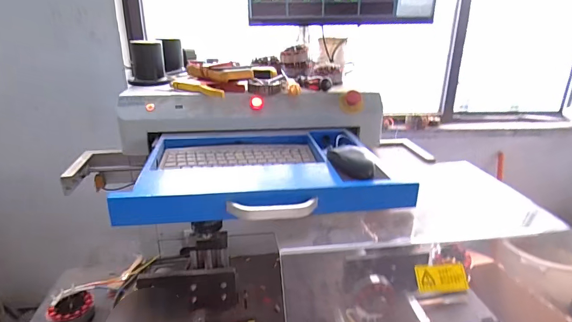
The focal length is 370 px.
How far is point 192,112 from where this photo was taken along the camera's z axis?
32.13 inches

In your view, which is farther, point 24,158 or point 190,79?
point 24,158

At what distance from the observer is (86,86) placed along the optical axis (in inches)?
58.68

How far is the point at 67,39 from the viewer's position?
142.7 cm

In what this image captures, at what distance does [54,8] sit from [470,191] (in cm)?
151.5

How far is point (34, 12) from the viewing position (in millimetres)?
1379

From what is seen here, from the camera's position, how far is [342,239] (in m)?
0.989

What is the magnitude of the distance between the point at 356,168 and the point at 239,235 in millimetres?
492

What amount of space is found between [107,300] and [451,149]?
149.1 centimetres

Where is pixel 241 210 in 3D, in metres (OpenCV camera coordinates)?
(-0.066, 0.074, 0.554)

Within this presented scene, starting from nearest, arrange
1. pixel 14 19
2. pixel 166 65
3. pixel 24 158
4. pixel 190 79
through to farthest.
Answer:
pixel 190 79
pixel 166 65
pixel 14 19
pixel 24 158

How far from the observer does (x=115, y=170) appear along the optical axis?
0.856 meters

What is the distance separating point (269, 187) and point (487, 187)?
1.407 ft

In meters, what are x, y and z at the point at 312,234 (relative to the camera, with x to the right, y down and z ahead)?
(0.074, 0.203, 1.027)

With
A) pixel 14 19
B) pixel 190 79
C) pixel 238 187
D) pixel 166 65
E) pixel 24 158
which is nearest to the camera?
pixel 238 187

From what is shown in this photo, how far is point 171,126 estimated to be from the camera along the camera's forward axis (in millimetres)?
811

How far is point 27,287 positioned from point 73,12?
1335 millimetres

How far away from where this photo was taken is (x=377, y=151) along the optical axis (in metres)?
0.909

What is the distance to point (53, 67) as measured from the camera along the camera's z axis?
4.792 ft

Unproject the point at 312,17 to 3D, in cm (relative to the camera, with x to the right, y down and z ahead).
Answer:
(6.7, -37.1, 96.2)

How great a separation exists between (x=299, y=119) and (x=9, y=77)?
130.9 centimetres

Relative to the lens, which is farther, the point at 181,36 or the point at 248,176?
the point at 181,36
